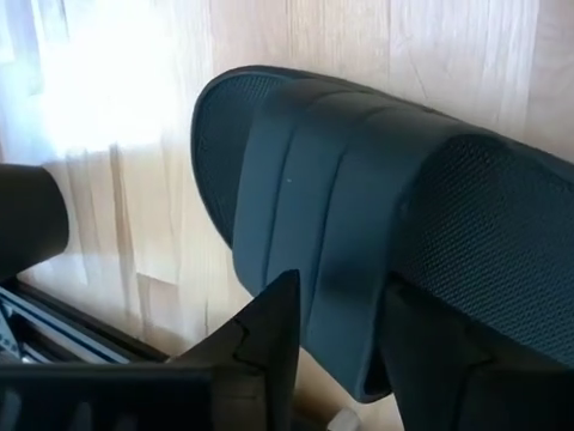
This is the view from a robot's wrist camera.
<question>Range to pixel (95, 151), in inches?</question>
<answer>10.6 inches</answer>
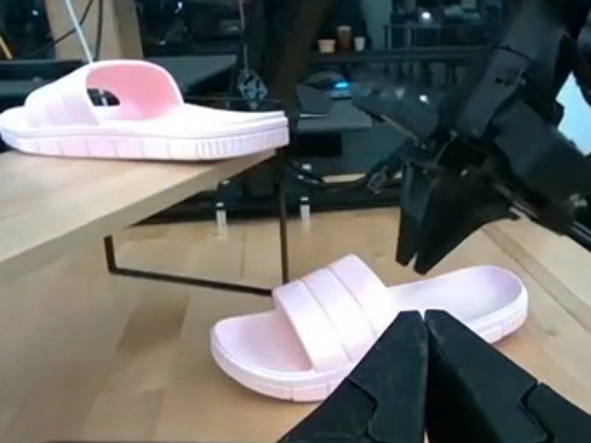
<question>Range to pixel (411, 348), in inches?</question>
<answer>3.2 inches</answer>
